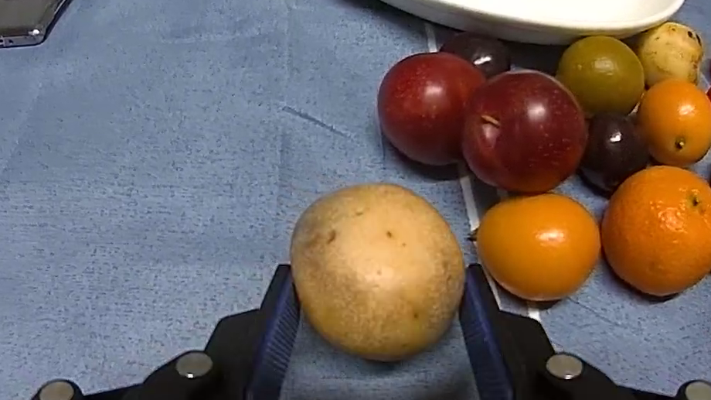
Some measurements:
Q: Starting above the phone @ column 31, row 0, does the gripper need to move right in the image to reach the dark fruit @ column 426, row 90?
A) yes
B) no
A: A
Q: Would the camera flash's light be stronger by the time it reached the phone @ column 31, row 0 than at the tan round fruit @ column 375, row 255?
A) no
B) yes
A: A
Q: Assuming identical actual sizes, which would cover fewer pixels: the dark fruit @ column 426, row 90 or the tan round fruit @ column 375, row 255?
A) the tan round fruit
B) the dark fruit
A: B
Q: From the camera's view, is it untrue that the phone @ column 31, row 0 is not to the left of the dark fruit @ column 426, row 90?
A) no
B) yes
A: B
